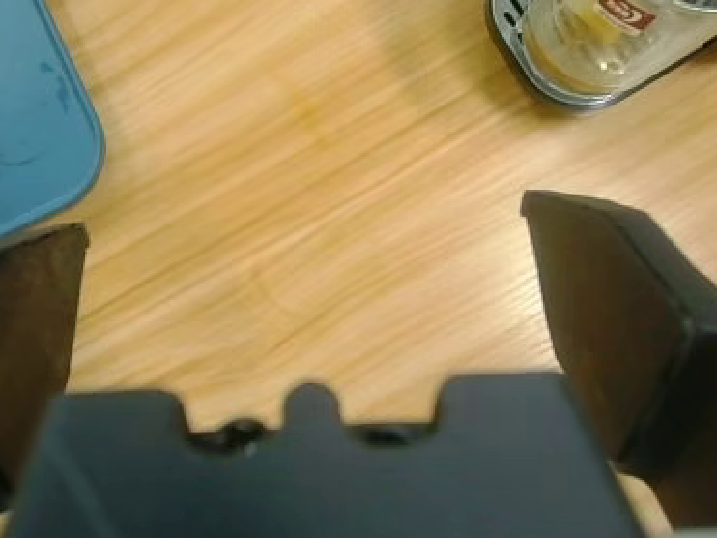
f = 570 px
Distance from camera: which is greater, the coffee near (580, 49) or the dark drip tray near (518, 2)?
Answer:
dark drip tray
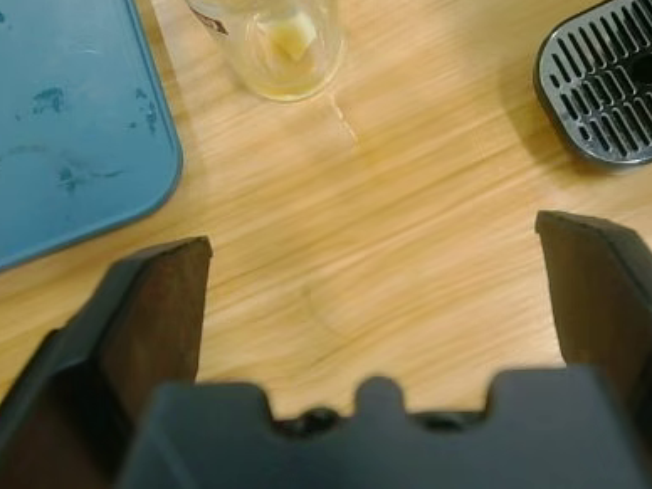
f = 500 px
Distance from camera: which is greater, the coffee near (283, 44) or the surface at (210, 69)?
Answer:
surface at (210, 69)
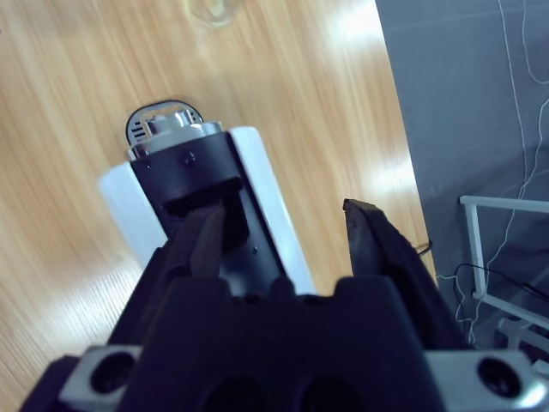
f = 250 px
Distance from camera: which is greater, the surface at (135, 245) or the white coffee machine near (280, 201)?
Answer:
white coffee machine near (280, 201)
